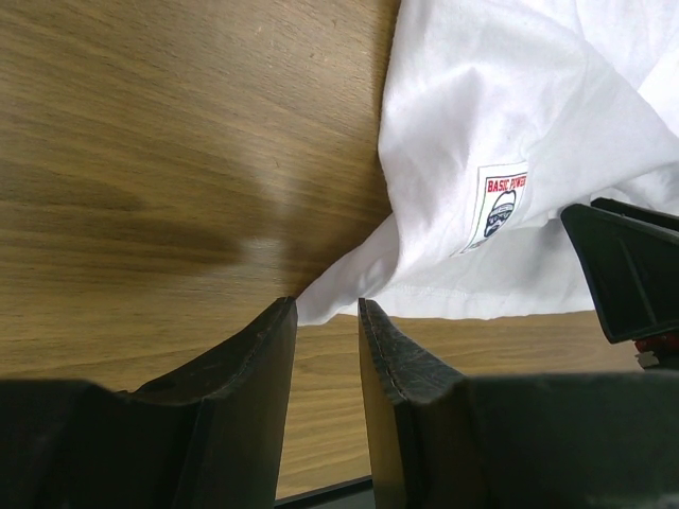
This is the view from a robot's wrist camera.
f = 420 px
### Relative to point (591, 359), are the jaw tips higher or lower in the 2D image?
higher

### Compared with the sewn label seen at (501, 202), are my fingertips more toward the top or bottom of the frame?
bottom

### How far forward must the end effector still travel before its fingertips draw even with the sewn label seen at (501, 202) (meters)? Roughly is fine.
0.05

